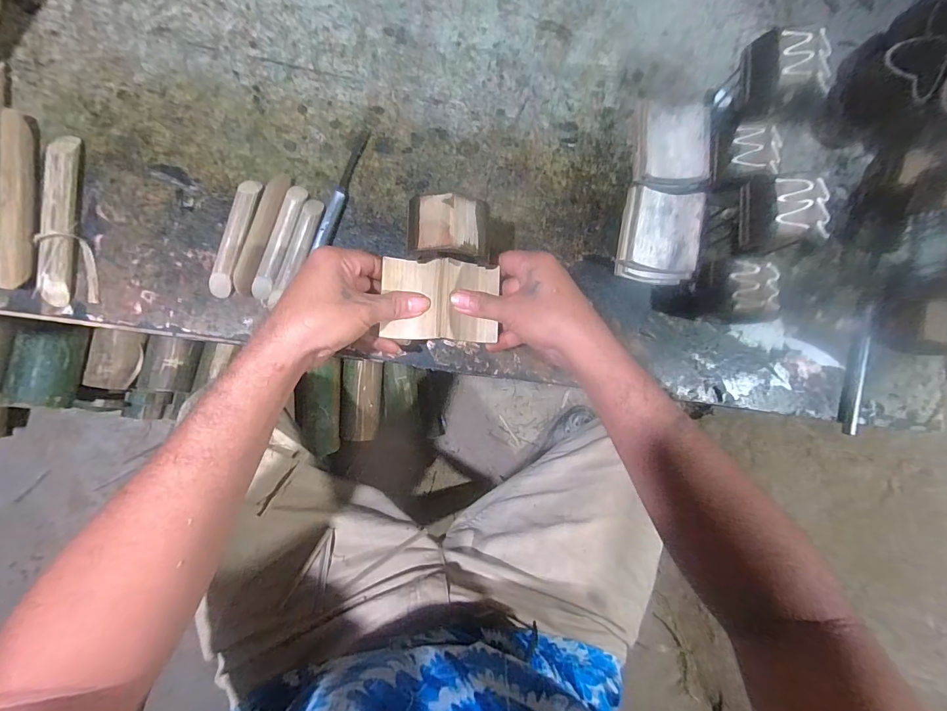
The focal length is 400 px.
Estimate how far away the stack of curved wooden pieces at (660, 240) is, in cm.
44.2
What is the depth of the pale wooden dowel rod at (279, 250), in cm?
39.2
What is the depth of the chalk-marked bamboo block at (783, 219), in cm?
38.5
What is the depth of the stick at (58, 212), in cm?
35.3
